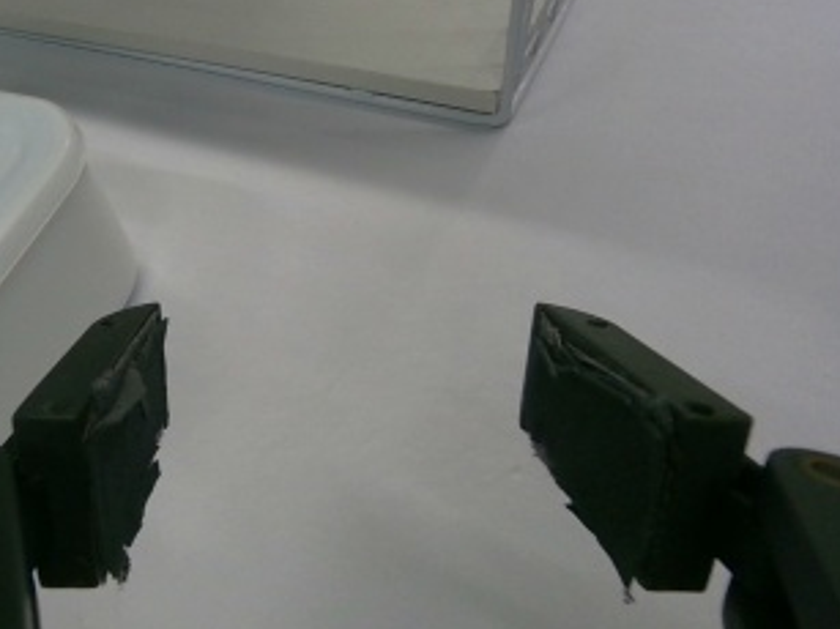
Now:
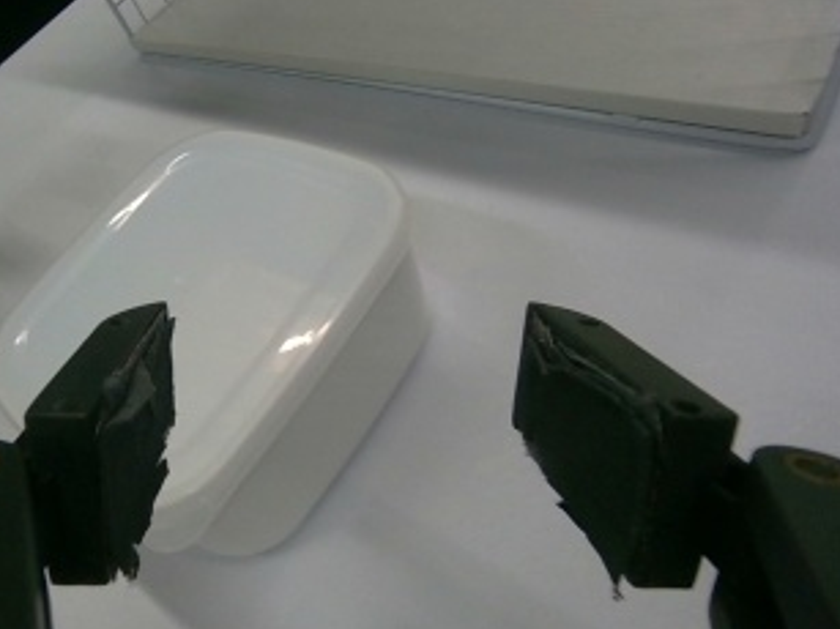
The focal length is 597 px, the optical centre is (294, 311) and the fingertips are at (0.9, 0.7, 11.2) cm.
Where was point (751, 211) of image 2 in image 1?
[455, 179]
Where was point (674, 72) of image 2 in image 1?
[398, 52]
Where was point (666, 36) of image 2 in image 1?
[394, 21]
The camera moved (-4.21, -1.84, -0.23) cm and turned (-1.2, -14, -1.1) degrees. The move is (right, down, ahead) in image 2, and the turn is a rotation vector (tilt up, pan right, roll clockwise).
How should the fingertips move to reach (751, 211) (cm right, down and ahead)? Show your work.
Match in image 1: (455, 179)
Lens distortion: small
Without the rotation = (455, 179) rotated by (1.2, 14, 1.1) degrees = (631, 156)
Disparity in x = 631 - 751 = -120 px
Pixels from centre = 631 - 294 = 337 px
Depth = (focal length × move right - pixels from centre × move ahead) / disparity = (597 × (-4.21) - 337 × (-0.23)) / (-120) = (-2513.37 - (-77.51)) / (-120) = -2435.86 / (-120) = 20.3 cm
Right of the camera = (x - centre x) × depth / focal length = (751 - 294) × 20.3 / 597 = 15.5 cm
Down from the camera = (y - centre y) × depth / focal length = (211 - 311) × 20.3 / 597 = -3.4 cm
From the fingertips = (right, down, depth) - fingertips = (15.5, -3.4, 20.3) - (0.9, 0.7, 11.2) = (14.6, -4.1, 9.1) cm
Between the fingers? no
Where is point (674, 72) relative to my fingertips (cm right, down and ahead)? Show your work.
Match in image 1: (398, 52)
Lens distortion: small
Without the rotation = (398, 52) rotated by (1.2, 14, 1.1) degrees = (566, 19)
Disparity in x = 566 - 674 = -108 px
Pixels from centre = 566 - 294 = 272 px
Depth = (focal length × move right - pixels from centre × move ahead) / disparity = (597 × (-4.21) - 272 × (-0.23)) / (-108) = (-2513.37 - (-62.56)) / (-108) = -2450.81 / (-108) = 22.7 cm
Right of the camera ≈ 14.6 cm
Down from the camera ≈ -9.2 cm
From the fingertips = (right, down, depth) - fingertips = (14.6, -9.2, 22.7) - (0.9, 0.7, 11.2) = (13.7, -9.9, 11.5) cm
Between the fingers? no
